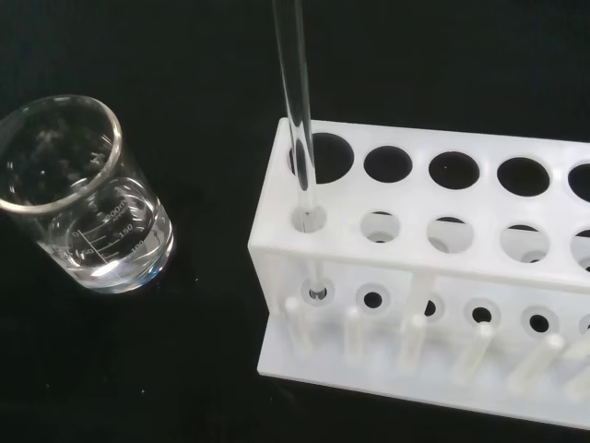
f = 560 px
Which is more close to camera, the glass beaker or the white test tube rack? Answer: the white test tube rack
